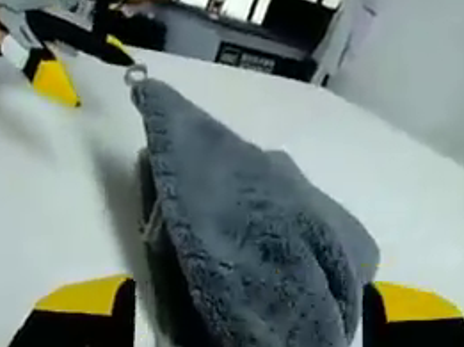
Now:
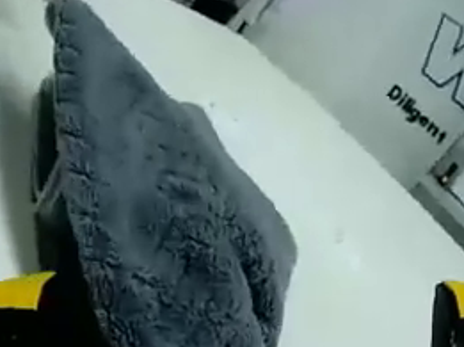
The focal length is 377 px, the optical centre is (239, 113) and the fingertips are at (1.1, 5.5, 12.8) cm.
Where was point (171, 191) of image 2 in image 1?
[248, 204]
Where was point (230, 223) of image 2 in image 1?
[298, 219]
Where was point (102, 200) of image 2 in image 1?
[193, 215]
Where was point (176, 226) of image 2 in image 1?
[254, 227]
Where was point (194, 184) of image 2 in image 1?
[267, 196]
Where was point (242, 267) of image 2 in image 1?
[314, 253]
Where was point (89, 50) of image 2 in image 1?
[173, 115]
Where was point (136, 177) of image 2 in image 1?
[219, 197]
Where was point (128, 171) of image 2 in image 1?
[213, 195]
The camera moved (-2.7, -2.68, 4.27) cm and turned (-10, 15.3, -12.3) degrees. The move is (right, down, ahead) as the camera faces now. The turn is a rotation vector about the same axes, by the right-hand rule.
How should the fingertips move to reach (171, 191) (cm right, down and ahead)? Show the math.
In image 1: (248, 204)
Lens distortion: small
Corrected for the turn = (248, 204) rotated by (10, -15.3, 12.3) degrees = (134, 128)
Parallax in y = 128 - 191 = -63 px
Pixels from centre = 128 - 113 = 15 px
Depth = (focal length * move down - pixels from centre * move ahead) / parallax = (377 * (-2.68) - 15 * 4.27) / (-63) = (-1010.36 - 64.05) / (-63) = -1074.41 / (-63) = 17.1 cm
Right of the camera ≈ -3.2 cm
Down from the camera ≈ 3.6 cm
Offset = (right, down, depth) - fingertips = (-3.2, 3.6, 17.1) - (1.1, 5.5, 12.8) = (-4.3, -1.9, 4.3) cm
Would closing now pinch that exact spot? no
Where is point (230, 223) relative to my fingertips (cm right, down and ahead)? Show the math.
In image 1: (298, 219)
Lens distortion: small
Corrected for the turn = (298, 219) rotated by (10, -15.3, 12.3) degrees = (181, 150)
Parallax in y = 150 - 223 = -73 px
Pixels from centre = 150 - 113 = 37 px
Depth = (focal length * move down - pixels from centre * move ahead) / parallax = (377 * (-2.68) - 37 * 4.27) / (-73) = (-1010.36 - 157.99) / (-73) = -1168.35 / (-73) = 16.0 cm
Right of the camera = (x - centre x) * depth / focal length = (230 - 239) * 16.0 / 377 = -0.4 cm
Down from the camera = (y - centre y) * depth / focal length = (223 - 113) * 16.0 / 377 = 4.7 cm
Offset = (right, down, depth) - fingertips = (-0.4, 4.7, 16.0) - (1.1, 5.5, 12.8) = (-1.5, -0.8, 3.2) cm
Would closing now pinch that exact spot? no
